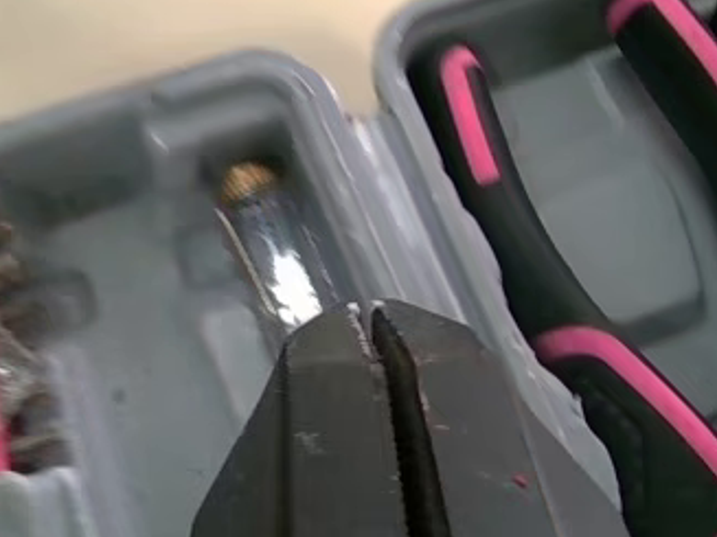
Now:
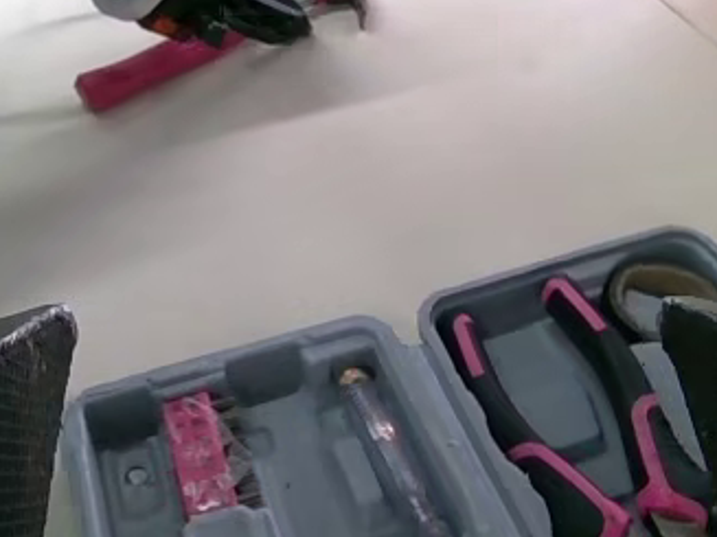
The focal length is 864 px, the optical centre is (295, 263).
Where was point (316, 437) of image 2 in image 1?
[176, 293]
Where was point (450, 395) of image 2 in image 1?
[434, 227]
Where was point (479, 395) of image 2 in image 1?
[486, 223]
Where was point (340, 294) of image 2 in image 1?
out of view
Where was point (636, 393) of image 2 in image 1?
out of view
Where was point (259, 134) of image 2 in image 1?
out of view
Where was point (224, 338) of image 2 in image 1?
[4, 86]
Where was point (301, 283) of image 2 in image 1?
out of view
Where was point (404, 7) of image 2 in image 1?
out of view
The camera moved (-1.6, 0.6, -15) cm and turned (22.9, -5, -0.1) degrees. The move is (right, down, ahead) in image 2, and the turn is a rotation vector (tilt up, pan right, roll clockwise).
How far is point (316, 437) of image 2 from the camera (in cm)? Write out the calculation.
In image 1: (176, 293)
Lens distortion: small
With the camera's turn undone = (176, 293) rotated by (-22.9, 5, 0.1) degrees = (245, 662)
Disparity in y = 662 − 437 = 225 px
Pixels from centre = 662 − 263 = 399 px
Depth = (focal length × move down − pixels from centre × move ahead) ÷ disparity = (864 × 0.6 − 399 × (-15)) ÷ 225 = (518.4 − (-5985)) ÷ 225 = 6503.4 ÷ 225 = 28.9 cm
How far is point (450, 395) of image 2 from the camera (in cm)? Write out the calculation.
In image 1: (434, 227)
Lens distortion: small
With the camera's turn undone = (434, 227) rotated by (-22.9, 5, 0.1) degrees = (526, 590)
Disparity in y = 590 − 395 = 195 px
Pixels from centre = 590 − 263 = 327 px
Depth = (focal length × move down − pixels from centre × move ahead) ÷ disparity = (864 × 0.6 − 327 × (-15)) ÷ 195 = (518.4 − (-4905)) ÷ 195 = 5423.4 ÷ 195 = 27.8 cm
